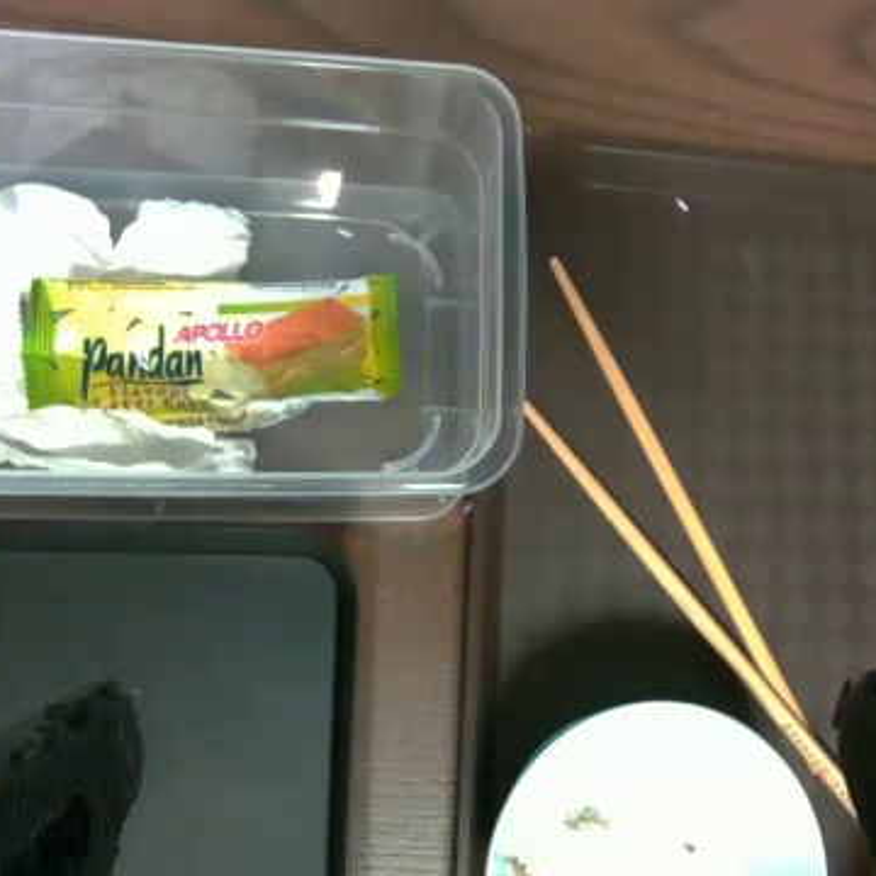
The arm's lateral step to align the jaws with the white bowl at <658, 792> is 3 in right.
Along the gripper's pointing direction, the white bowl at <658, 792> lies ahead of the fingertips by 6 in.
